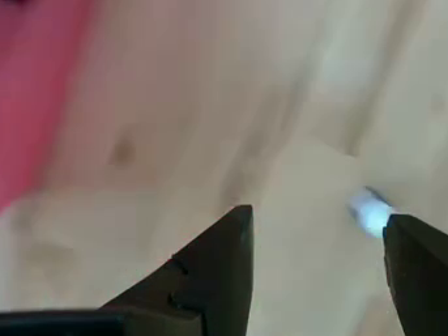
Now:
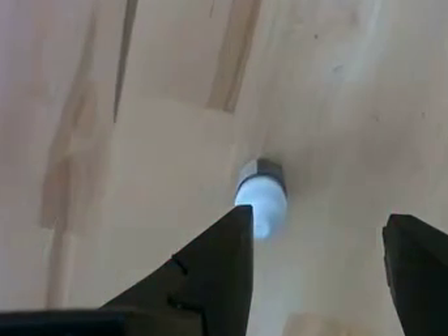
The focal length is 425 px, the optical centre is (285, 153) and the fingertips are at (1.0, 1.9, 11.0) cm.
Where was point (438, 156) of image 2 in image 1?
out of view
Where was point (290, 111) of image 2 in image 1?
[392, 159]
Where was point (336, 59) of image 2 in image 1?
[426, 129]
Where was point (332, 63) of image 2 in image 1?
[423, 132]
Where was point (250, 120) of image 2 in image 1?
[365, 163]
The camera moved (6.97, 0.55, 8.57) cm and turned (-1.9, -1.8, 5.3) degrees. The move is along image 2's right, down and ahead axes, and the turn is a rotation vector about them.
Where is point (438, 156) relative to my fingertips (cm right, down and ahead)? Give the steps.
Same point in image 1: out of view, so can't triangulate
Estimated depth ≈ 17.4 cm
Right of the camera = (x - centre x) * depth / focal length = (438 - 285) * 17.4 / 425 = 6.3 cm
Down from the camera = (y - centre y) * depth / focal length = (156 - 153) * 17.4 / 425 = 0.1 cm
From the fingertips = (right, down, depth) - fingertips = (6.3, 0.1, 17.4) - (1.0, 1.9, 11.0) = (5.3, -1.8, 6.4) cm
Between the fingers? no
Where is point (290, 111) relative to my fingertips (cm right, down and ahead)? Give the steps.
Same point in image 1: (392, 159)
Lens distortion: small
Without the rotation = (392, 159) rotated by (1.9, 1.8, -5.3) degrees = (406, 134)
Parallax in x = 406 - 290 = 116 px
Pixels from centre = 406 - 285 = 121 px
Depth = (focal length * move right - pixels from centre * move ahead) / parallax = (425 * 6.97 - 121 * 8.57) / 116 = (2962.25 - 1036.97) / 116 = 1925.28 / 116 = 16.6 cm
Right of the camera = (x - centre x) * depth / focal length = (290 - 285) * 16.6 / 425 = 0.2 cm
Down from the camera = (y - centre y) * depth / focal length = (111 - 153) * 16.6 / 425 = -1.6 cm
From the fingertips = (right, down, depth) - fingertips = (0.2, -1.6, 16.6) - (1.0, 1.9, 11.0) = (-0.8, -3.5, 5.6) cm
Between the fingers? no
